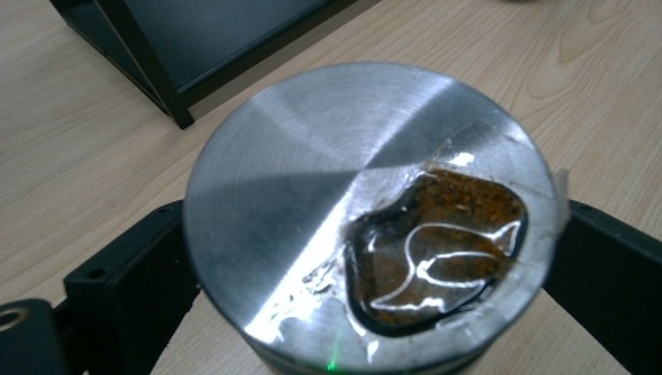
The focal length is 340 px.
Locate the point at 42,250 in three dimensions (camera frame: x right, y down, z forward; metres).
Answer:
(-0.158, 0.034, 0.183)

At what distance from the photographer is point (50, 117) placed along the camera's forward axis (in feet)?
0.829

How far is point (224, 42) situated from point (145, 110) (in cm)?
7.7

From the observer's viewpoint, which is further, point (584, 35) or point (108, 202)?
point (584, 35)

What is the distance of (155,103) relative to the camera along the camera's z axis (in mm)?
252

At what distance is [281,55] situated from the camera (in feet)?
0.909

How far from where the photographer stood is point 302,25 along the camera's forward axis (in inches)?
11.15

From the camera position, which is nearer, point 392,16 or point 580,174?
point 580,174

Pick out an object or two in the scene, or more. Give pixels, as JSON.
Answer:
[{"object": "round metal-lidded jar", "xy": [367, 219]}]

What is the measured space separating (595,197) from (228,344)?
0.635 feet

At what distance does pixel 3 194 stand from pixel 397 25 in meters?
0.310

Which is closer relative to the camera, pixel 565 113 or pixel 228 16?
pixel 565 113

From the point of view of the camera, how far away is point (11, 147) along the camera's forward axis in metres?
0.236

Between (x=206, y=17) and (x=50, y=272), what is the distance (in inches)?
8.69

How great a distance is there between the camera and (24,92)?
273mm

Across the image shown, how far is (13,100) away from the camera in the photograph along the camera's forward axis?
0.268m

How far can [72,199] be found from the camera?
205 mm

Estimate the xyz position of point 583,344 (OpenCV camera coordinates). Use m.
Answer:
(0.100, 0.062, 0.134)
